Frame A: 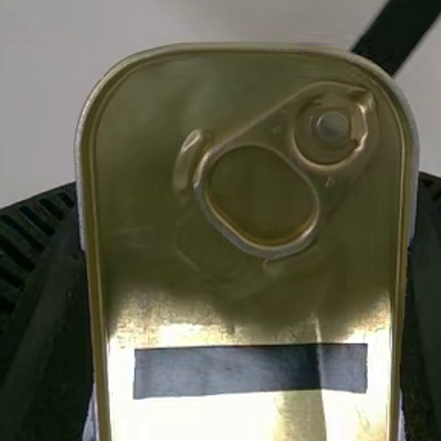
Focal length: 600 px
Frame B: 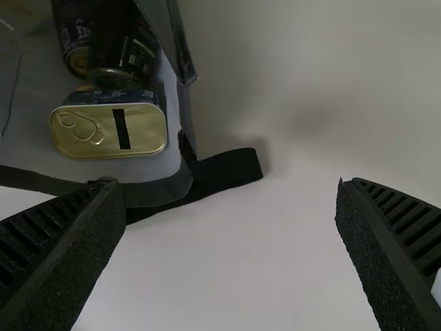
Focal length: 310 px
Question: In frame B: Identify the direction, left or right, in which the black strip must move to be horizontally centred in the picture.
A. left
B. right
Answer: B.

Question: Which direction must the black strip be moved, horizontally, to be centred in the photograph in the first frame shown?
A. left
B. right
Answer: A.

